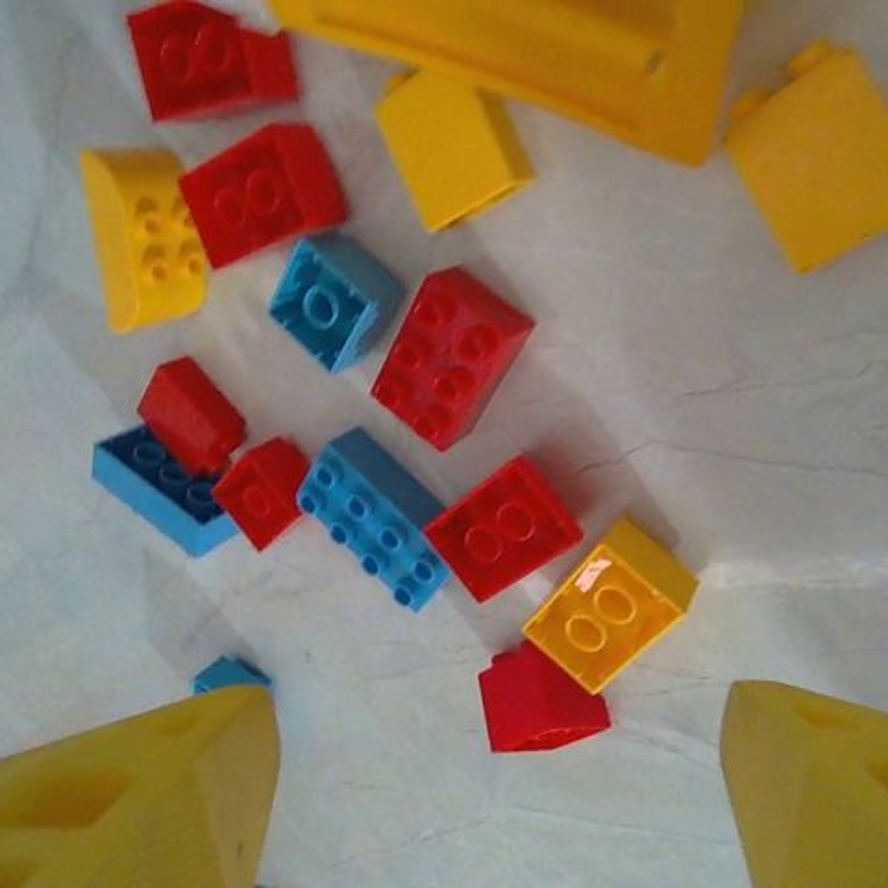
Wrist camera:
1. If the yellow brick located at <827, 158> tows the loose legos behind it, which way is the pair heading in the image, right or left?
[1] left
[2] right
2
2. Is the yellow brick located at <827, 158> lost if only the left half of the frame is kept?
[1] yes
[2] no
1
